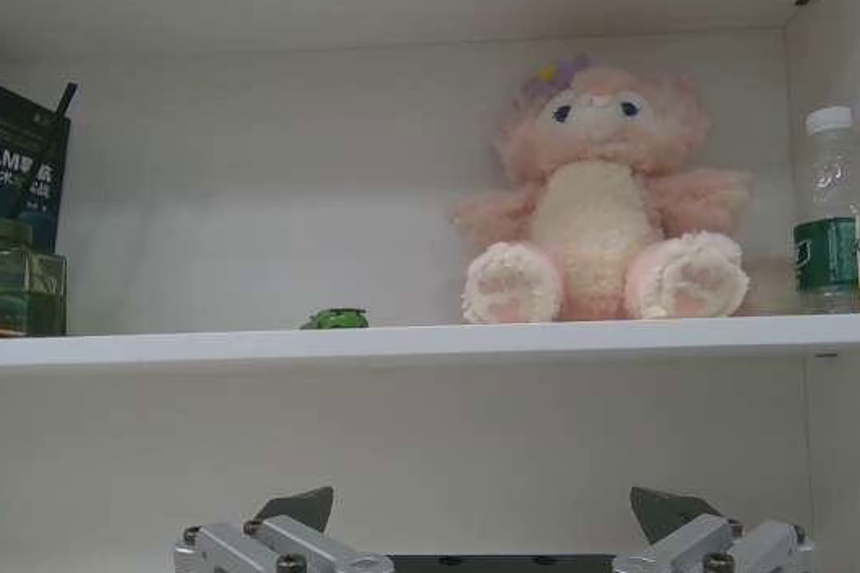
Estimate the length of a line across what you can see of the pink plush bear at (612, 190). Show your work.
Actual size ≈ 22.0 cm
Opposite edges: (480, 195), (748, 186)
Apparent size = √((748 − 480)² + (195 − 186)²) = 268 px
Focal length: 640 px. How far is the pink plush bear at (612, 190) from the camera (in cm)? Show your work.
Distance = focal length × actual size / apparent size = 640 × 22.0 / 268 = 52.5 cm
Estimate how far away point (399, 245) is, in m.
0.660
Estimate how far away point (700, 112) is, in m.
0.582
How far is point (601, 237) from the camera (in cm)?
50.7
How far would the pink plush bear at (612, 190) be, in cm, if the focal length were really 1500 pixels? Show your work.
Distance = focal length × actual size / apparent size = 1500 × 22.0 / 268 = 123.1 cm
